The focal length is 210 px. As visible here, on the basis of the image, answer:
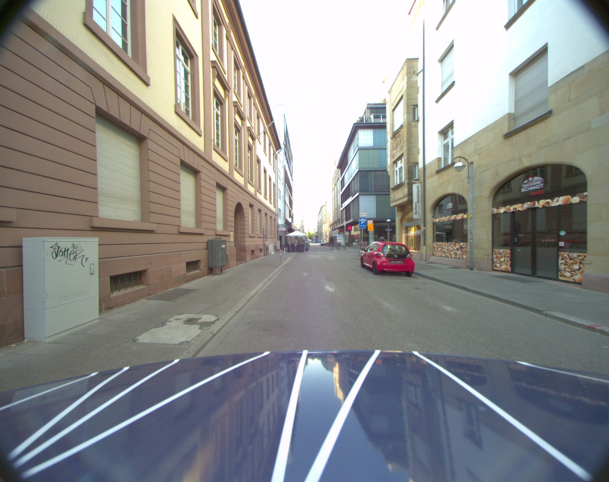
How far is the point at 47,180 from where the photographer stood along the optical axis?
3.38 meters

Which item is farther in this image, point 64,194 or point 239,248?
point 239,248

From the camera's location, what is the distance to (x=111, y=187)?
15.6 feet

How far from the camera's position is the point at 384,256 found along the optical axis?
895 cm

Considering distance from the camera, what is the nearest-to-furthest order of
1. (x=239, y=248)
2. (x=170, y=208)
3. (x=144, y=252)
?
(x=144, y=252)
(x=170, y=208)
(x=239, y=248)

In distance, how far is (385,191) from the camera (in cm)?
2888

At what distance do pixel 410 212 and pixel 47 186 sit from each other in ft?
54.4

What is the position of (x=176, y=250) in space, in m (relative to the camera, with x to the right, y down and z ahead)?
(-4.02, 0.21, 6.67)

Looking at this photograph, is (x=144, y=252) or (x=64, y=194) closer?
(x=64, y=194)

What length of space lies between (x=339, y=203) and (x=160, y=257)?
155 feet

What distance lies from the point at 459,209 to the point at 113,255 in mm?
16140

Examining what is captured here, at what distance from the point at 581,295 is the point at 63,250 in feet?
36.2

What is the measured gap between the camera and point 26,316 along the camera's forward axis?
2944 millimetres

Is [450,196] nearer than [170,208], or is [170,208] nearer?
[170,208]

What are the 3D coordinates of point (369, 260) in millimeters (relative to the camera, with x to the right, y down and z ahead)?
(2973, 806, 10026)

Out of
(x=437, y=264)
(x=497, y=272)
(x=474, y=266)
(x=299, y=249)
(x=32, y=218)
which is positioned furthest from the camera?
(x=299, y=249)

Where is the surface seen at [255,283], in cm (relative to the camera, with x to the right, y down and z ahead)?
(-194, 152, 821)

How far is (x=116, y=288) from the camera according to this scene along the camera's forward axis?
15.5ft

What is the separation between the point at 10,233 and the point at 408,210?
1696 centimetres

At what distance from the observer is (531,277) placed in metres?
7.16

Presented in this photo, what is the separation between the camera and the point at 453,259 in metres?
10.9

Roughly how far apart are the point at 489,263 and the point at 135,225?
1212 centimetres

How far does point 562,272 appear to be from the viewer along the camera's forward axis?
6.23m
